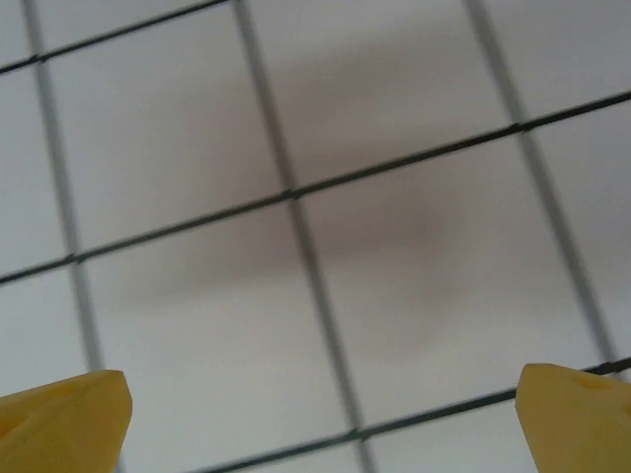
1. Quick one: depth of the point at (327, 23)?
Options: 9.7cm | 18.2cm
18.2cm
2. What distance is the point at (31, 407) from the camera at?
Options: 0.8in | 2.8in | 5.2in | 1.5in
2.8in
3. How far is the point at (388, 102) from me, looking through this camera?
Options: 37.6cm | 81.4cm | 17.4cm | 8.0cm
17.4cm
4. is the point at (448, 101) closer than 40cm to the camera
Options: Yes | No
Yes
